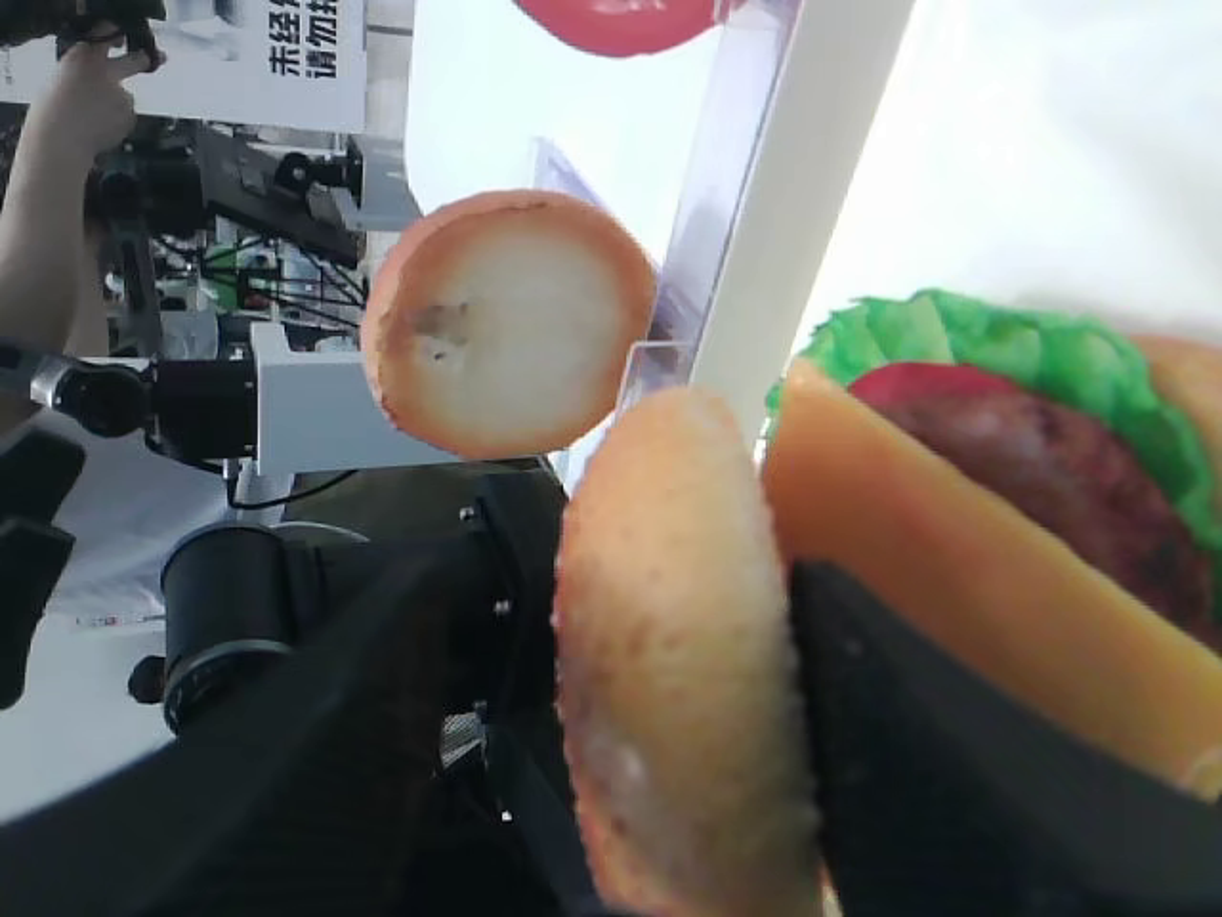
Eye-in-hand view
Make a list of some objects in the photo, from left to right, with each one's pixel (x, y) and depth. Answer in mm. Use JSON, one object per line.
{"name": "white paper sign", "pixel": [291, 63], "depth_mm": 2448}
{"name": "round bread slice", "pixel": [499, 323], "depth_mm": 291}
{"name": "round bread slice", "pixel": [680, 703], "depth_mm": 107}
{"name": "white plastic tray", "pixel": [732, 153], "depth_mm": 281}
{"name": "red round toy food", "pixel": [1062, 467], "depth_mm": 131}

